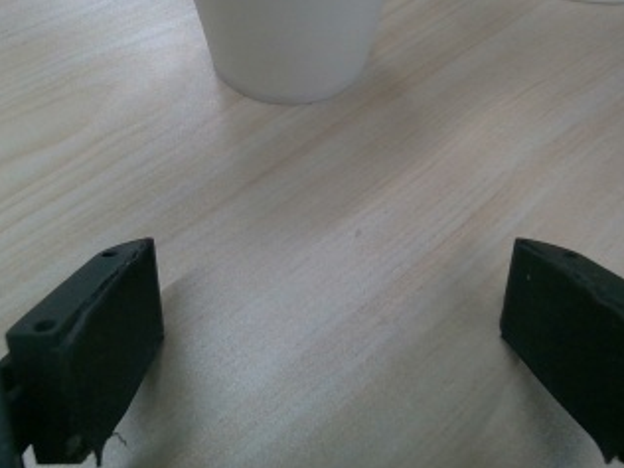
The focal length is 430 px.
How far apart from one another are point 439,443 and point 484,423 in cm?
1.1

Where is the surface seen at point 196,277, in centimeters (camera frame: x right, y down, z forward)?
(-3.0, 1.1, 11.0)

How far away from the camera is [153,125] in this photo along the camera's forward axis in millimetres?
135

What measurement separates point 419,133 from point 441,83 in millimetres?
24

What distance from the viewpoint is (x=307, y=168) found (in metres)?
0.13

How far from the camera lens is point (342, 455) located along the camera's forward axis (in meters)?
0.09

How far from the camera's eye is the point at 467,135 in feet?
0.45

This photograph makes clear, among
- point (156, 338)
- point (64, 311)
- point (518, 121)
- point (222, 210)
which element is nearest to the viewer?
point (64, 311)

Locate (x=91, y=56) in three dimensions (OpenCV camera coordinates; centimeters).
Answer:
(-7.9, -6.4, 14.9)

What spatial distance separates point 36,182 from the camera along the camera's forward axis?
0.12 metres

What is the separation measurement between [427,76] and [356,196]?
0.06m

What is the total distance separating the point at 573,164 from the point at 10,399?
14.7 centimetres

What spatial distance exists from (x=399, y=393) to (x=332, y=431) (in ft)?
0.06

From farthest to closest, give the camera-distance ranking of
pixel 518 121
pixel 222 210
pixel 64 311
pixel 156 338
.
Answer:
pixel 518 121, pixel 222 210, pixel 156 338, pixel 64 311

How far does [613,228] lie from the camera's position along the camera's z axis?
0.12 metres

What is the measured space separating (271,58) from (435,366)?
9.4 centimetres

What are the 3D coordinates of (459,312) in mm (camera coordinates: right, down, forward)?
(36, 19, 107)

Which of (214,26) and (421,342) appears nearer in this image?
(421,342)

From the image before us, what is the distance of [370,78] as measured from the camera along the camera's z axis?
148 millimetres

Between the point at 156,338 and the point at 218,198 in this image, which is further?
the point at 218,198

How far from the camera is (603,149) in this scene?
13.5cm

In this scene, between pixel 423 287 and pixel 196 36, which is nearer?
pixel 423 287

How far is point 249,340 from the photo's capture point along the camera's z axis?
0.10m
